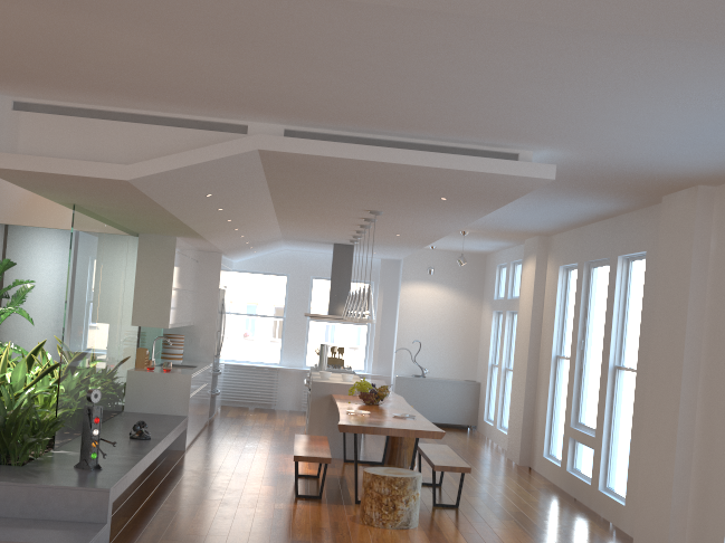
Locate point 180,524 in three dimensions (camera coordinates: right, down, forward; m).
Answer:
(-1.30, 1.81, 7.08)

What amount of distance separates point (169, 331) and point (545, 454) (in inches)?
206

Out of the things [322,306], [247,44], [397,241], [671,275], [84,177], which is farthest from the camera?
[322,306]

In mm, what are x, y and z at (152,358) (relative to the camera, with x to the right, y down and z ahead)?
(-2483, 1030, 11832)

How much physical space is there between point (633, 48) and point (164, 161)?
3040mm

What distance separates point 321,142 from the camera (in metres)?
5.95

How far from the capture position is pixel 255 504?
800 centimetres

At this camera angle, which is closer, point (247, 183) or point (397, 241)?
point (247, 183)

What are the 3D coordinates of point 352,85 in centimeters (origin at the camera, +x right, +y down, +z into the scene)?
(-5, -90, 486)

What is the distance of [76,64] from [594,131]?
2704 millimetres

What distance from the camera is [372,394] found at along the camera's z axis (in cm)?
984

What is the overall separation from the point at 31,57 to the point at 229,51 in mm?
1119

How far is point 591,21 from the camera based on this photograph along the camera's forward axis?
3.27m

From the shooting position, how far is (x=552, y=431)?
10.8 metres

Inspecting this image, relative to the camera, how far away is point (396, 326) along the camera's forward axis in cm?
1558

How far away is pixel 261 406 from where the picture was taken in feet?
51.6

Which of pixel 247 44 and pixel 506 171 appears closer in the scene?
pixel 247 44

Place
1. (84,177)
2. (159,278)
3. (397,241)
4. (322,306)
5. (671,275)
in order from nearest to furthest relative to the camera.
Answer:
1. (84,177)
2. (671,275)
3. (159,278)
4. (397,241)
5. (322,306)

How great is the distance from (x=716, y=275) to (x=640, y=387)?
1.58m

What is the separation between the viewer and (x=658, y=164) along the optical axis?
6213 millimetres

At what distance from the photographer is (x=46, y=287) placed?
11227 millimetres

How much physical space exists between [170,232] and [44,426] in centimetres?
325

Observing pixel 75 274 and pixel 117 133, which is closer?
pixel 117 133
